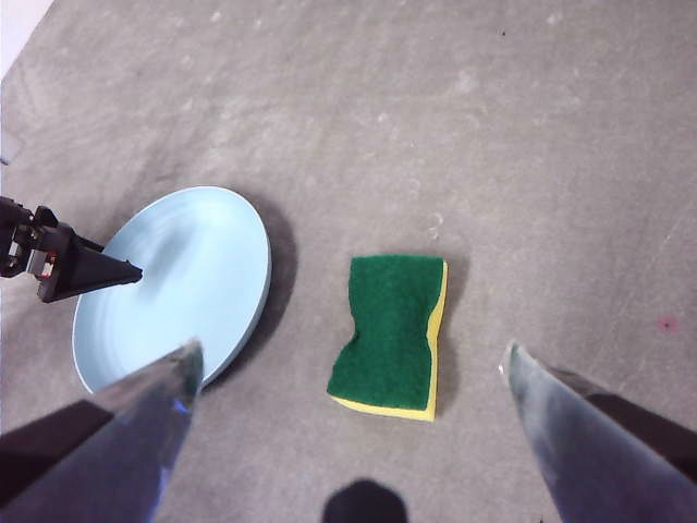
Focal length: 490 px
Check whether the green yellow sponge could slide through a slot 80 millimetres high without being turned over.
Yes.
